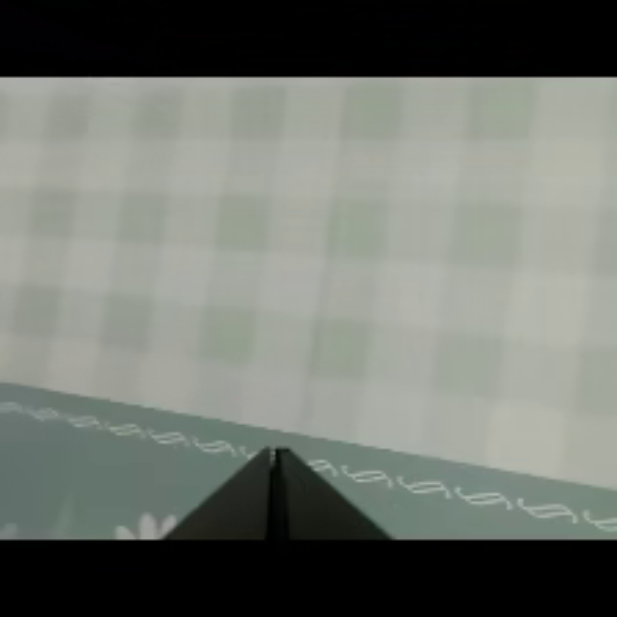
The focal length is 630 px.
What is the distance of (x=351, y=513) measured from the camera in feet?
0.474

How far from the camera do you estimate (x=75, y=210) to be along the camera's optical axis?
51.3 cm

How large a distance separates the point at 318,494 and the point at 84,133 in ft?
1.459

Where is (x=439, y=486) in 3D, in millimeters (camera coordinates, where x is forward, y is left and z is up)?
(401, -109, -91)

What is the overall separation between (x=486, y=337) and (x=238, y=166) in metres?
0.215

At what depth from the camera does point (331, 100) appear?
44.2 centimetres

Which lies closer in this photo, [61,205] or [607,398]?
[607,398]

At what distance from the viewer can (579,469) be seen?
374mm

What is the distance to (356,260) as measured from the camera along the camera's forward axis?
1.414 feet

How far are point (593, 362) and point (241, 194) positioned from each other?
0.853ft

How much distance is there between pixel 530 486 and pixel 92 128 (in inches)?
16.48

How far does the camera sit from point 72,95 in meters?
0.520

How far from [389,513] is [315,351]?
0.118m

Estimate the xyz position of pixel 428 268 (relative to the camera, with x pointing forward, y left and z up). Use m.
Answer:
(0.414, -0.105, 0.049)

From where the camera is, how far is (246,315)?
0.458m

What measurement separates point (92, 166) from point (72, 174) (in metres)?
0.019

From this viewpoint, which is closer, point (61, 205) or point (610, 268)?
point (610, 268)

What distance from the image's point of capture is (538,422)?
1.257 feet

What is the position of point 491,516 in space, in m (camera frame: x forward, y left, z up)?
(0.389, -0.138, -0.107)

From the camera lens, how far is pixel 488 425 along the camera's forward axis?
39.3cm
